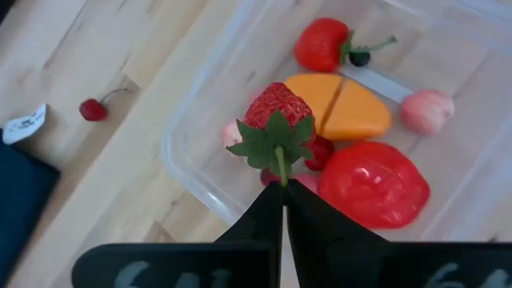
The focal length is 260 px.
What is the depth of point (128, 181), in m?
0.250
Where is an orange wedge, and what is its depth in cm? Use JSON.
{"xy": [344, 106], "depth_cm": 16.7}
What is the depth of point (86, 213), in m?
0.259
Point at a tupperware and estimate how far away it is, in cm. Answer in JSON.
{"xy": [186, 163], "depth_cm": 23.5}
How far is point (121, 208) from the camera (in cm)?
24.9
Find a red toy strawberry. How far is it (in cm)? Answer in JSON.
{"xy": [276, 110], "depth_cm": 10.3}
